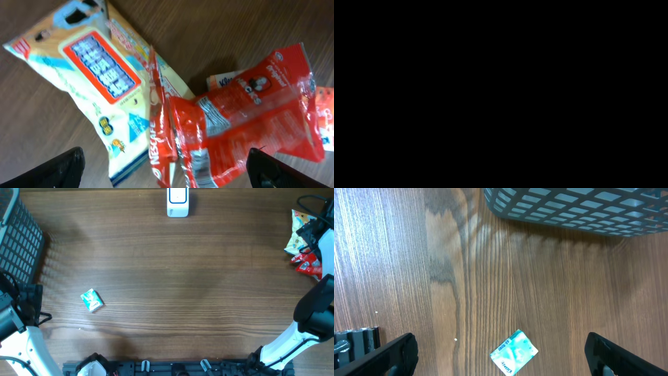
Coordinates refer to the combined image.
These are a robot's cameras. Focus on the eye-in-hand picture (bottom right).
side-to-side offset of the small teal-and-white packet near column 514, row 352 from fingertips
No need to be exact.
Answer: 1 in to the right
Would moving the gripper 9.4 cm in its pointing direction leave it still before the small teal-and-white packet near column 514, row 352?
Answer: Yes
